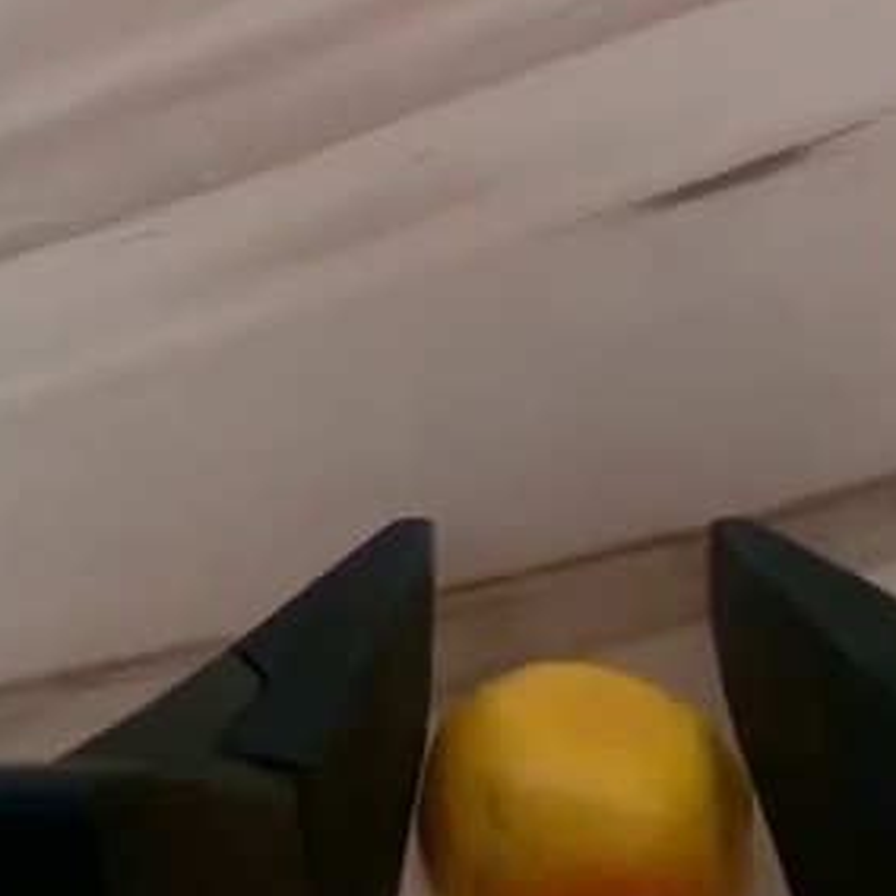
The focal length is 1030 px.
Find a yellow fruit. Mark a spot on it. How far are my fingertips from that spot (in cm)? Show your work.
Where the fingertips would meet: at (578, 574), depth ≈ 11.0 cm
Yellow fruit: at (584, 805), depth ≈ 8.6 cm
Ahead = object depth - fingertip depth = 8.6 - 11.0 = -2.4 cm
Right of the fingertips ≈ -0.2 cm
Down from the fingertips ≈ 1.5 cm
Total distance = sqrt(ahead^2 + right^2 + down^2) = sqrt((-2.4)^2 + (-0.2)^2 + 1.5^2) = 2.8 cm
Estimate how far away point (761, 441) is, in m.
0.112
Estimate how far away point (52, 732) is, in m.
0.119
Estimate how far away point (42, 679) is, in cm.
12.1
